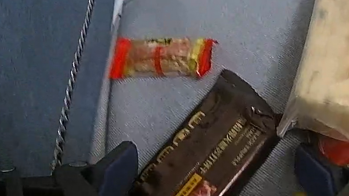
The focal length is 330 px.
### closest to cam between the small red-and-yellow pack located at (161, 63) and the long pale rice bar located at (343, 56)?
long pale rice bar

### Estimate the distance between the camera and the dark brown pack located at (201, 159). In cm, please.
15.4

### Is the small red-and-yellow pack located at (161, 63)'s width under 5.1 centimeters? (Y/N)
Y

